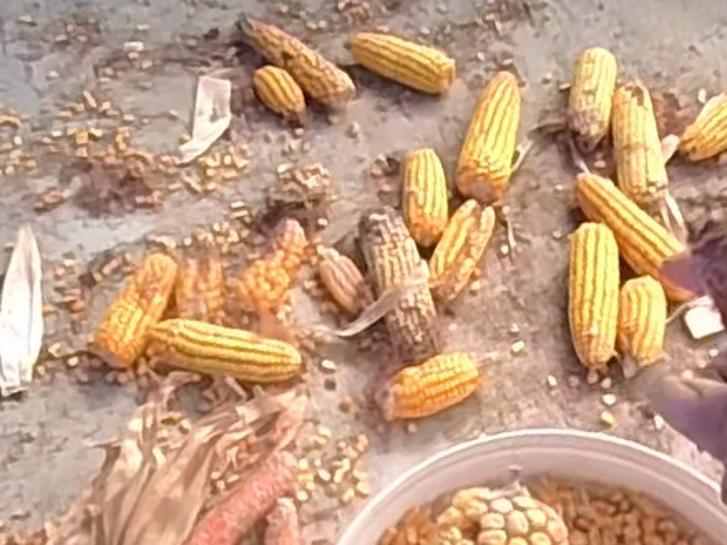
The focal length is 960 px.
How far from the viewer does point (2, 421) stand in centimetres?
85.2

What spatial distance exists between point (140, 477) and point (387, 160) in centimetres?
45.4

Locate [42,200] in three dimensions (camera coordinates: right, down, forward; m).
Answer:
(-0.329, -0.075, 1.005)

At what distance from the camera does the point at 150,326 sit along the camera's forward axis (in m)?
0.87

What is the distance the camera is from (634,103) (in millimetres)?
1018

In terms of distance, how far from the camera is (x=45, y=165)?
3.403 feet

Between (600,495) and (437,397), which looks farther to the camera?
(437,397)

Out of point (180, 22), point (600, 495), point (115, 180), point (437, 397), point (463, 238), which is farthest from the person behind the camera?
point (180, 22)

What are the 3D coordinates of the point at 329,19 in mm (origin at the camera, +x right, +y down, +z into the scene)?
(-43, -318, 1200)

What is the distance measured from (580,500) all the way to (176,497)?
0.33m

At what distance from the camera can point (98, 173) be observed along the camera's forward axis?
1026 millimetres

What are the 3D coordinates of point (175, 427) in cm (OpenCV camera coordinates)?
(-15.8, 13.0, 82.9)

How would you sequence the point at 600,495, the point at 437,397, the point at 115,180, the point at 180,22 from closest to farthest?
the point at 600,495 → the point at 437,397 → the point at 115,180 → the point at 180,22

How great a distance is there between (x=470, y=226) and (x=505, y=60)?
12.33 inches

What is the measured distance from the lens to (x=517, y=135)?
1036 mm

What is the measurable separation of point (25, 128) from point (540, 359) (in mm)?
619

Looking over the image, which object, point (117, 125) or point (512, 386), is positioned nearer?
point (512, 386)

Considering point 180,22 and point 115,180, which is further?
point 180,22

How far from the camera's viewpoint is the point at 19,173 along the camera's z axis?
1.03 metres

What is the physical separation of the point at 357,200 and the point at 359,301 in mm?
147

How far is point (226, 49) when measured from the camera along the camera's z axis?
1164mm

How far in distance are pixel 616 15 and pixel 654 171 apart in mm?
341

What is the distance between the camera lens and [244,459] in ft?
2.66
